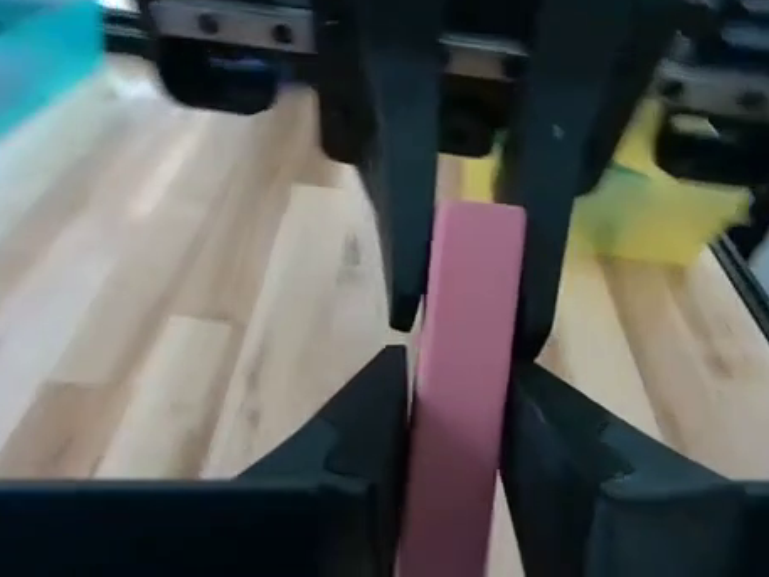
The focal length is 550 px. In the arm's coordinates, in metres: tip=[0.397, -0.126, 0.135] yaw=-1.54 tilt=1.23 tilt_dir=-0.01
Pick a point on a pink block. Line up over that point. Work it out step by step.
Pink block: at (475, 264)
Going straight down, the gripper lands at: (452, 373)
Error right in the image ~ -0.002 m
Error up in the image ~ -0.004 m
Image right, in the arm's axes = (cos(yaw), sin(yaw)) = (cos(-1.54), sin(-1.54)) = (0.031, -1.000)
Image up, in the arm's axes = (-sin(yaw), cos(yaw)) = (1.000, 0.031)
Move = error right * image right + error up * image up = -0.002 * (0.031, -1.000) + (-0.004) * (1.000, 0.031) = (-0.004, 0.002) m
Target = tip + move = (0.397, -0.126) + (-0.004, 0.002) = (0.393, -0.124) m
Length of the move = sqrt((-0.004)**2 + 0.002**2) = 0.004 m
Lined up to begin with (within 0.02 m)? 0.004 < 0.02, so yes
